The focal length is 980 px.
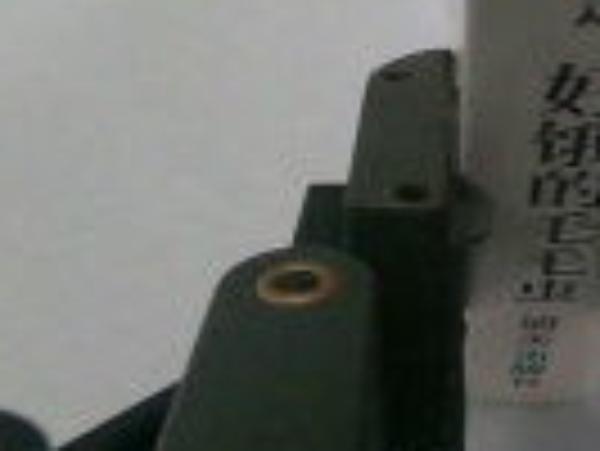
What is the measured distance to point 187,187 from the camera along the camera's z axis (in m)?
0.141

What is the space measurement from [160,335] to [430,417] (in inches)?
2.23

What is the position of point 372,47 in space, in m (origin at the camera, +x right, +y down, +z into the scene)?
(0.011, -0.027, 0.147)

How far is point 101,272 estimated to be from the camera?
137 millimetres

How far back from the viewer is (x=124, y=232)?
139 mm

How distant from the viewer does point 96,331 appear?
0.438 ft

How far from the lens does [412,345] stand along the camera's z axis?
0.265 ft

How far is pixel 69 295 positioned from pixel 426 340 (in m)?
0.068

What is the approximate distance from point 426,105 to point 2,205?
73 millimetres

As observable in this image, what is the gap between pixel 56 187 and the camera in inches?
5.64

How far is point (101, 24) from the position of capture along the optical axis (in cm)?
15.4

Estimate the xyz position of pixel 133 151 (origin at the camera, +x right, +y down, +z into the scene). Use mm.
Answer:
(-23, -11, 144)

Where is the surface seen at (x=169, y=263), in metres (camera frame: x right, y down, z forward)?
(-0.017, 0.005, 0.136)

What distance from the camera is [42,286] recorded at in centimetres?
13.7

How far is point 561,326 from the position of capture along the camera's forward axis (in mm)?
96
